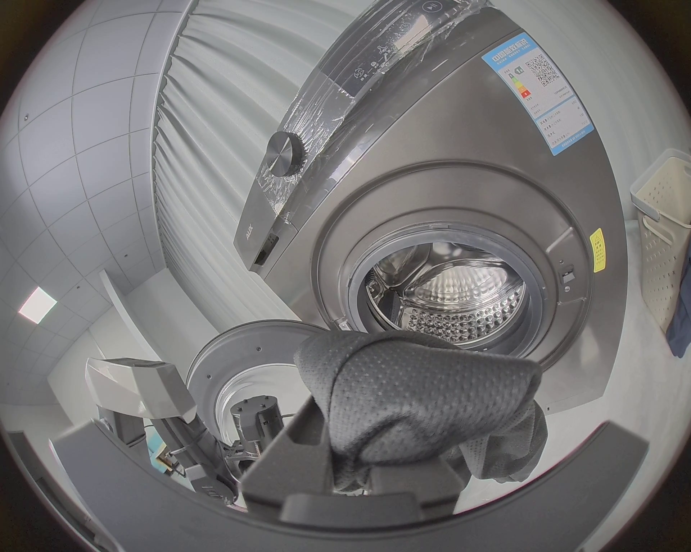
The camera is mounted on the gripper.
Measured in 3D, the distance from the spot at column 306, row 185 to the drum at column 445, row 288 is twenty inches.
The camera's distance to the spot at column 289, row 378 comes out to fourteen inches.
The z-distance from the camera to the drum at column 445, row 288 is twenty-two inches.
Going straight from the spot at column 187, row 279 to the spot at column 408, row 216 covers one hundred fifty-one inches.
The range from the camera to the spot at column 187, row 279 is one hundred six inches.
Between the spot at column 306, row 185 and the spot at column 402, row 281, the lens is nearest to the spot at column 306, row 185.
Of the pair the spot at column 474, row 269 and the spot at column 212, row 226, the one farther out is the spot at column 212, row 226.
